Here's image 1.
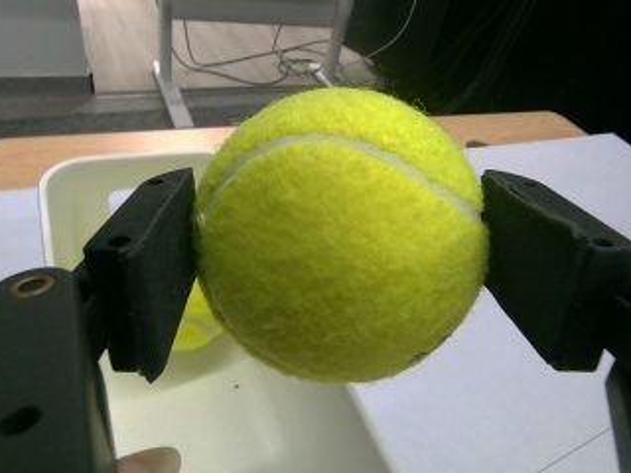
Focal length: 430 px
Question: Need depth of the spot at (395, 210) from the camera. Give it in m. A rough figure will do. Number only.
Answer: 0.08

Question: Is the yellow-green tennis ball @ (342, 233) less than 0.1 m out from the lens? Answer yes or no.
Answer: Yes.

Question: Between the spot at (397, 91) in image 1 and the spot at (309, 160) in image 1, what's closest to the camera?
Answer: spot at (309, 160) in image 1

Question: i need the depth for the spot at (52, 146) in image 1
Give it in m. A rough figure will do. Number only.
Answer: 0.38

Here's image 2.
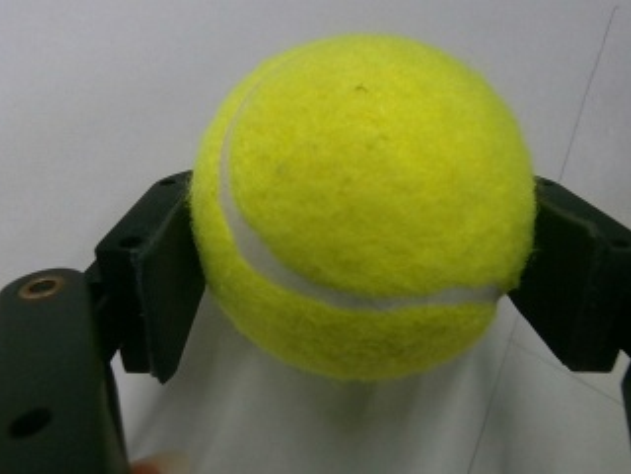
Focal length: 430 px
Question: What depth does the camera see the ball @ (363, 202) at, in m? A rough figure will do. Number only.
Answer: 0.05

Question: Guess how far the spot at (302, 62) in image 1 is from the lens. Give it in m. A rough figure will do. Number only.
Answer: 2.25

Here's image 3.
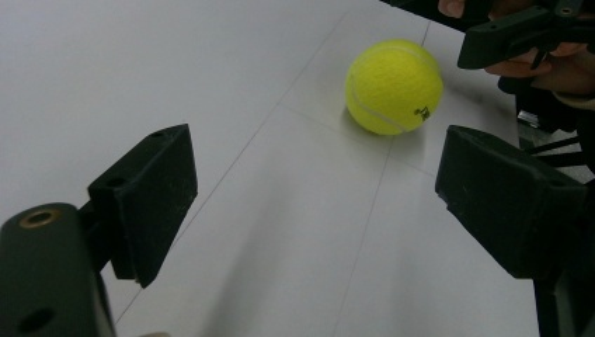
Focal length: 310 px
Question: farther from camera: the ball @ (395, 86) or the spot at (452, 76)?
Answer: spot at (452, 76)

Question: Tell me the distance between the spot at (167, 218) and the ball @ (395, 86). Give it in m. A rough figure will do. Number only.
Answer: 0.16

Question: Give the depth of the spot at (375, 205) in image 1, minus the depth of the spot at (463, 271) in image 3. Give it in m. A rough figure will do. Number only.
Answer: -0.11

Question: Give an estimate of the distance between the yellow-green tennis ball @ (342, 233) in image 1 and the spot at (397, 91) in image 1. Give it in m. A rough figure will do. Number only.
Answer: 2.16

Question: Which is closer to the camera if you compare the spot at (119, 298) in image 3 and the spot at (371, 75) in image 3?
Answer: spot at (119, 298) in image 3

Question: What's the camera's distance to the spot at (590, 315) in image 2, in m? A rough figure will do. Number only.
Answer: 0.07

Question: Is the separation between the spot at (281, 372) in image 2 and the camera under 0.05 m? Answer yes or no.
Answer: No.

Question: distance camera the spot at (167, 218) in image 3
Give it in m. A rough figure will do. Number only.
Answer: 0.07

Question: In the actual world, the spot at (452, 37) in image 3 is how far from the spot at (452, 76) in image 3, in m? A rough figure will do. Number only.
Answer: 0.09

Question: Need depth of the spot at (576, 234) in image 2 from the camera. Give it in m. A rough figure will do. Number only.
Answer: 0.07

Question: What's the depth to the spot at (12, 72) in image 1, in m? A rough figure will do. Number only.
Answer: 1.43

